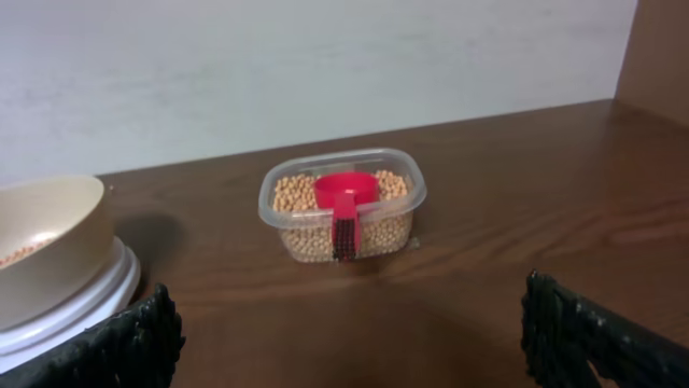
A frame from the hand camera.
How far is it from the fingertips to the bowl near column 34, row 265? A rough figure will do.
around 27 cm
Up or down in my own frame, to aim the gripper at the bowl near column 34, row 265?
down
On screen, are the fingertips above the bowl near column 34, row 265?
no
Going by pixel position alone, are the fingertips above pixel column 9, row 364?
yes
